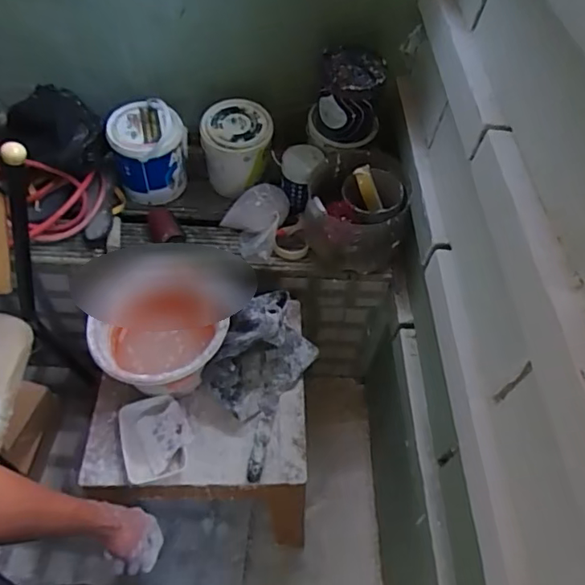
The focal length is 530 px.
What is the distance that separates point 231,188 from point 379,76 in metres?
0.466

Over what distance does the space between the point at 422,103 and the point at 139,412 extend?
2.980 feet

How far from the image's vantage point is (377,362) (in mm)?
1675

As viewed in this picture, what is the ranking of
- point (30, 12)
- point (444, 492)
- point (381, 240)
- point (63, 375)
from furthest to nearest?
point (63, 375) → point (30, 12) → point (381, 240) → point (444, 492)

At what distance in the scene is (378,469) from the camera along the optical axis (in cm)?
149.6

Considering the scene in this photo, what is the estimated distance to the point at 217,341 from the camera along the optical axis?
3.372 ft

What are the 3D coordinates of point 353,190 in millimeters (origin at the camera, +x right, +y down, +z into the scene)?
(141, -237, 1220)

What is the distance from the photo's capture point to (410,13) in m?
1.126

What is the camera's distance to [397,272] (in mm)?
1226

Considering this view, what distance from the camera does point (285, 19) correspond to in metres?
1.265

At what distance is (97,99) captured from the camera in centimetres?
143.5

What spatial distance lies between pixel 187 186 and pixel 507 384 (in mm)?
911

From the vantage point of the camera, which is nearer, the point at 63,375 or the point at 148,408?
the point at 148,408

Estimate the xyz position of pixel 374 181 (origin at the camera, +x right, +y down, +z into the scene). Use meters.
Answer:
(0.187, -0.253, 1.193)

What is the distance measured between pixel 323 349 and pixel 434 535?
2.119 feet

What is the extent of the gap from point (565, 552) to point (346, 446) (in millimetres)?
925

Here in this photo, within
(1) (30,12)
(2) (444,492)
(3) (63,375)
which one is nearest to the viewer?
(2) (444,492)

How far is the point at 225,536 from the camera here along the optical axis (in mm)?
1422

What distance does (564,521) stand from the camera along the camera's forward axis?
2.229ft

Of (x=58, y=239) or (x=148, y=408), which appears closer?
(x=148, y=408)

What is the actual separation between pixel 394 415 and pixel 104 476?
0.823 m

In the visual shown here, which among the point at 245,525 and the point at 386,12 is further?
the point at 245,525

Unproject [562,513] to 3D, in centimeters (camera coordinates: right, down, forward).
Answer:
(33.7, 27.3, 68.3)
